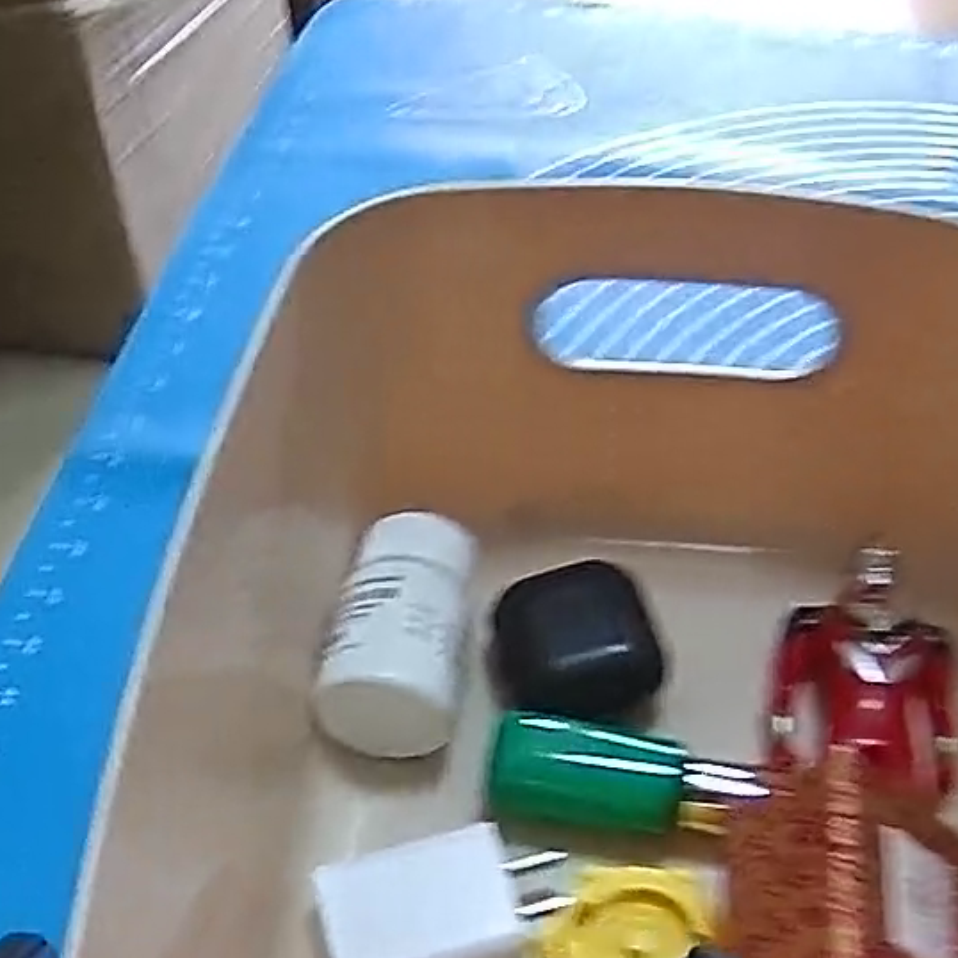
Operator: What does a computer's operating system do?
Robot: It manages the computer's hardware and lets other programs run.
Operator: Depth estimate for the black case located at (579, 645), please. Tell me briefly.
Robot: Its depth is about 0.356m.
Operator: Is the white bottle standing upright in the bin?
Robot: No, it is lying on its side.
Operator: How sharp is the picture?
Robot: Somewhat blurry
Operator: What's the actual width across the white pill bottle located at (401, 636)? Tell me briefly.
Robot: Around 0.037m, I'd say.
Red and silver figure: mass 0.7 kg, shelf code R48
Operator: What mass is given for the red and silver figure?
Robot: 0.7 kg
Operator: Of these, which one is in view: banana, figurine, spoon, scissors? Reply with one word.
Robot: Figurine
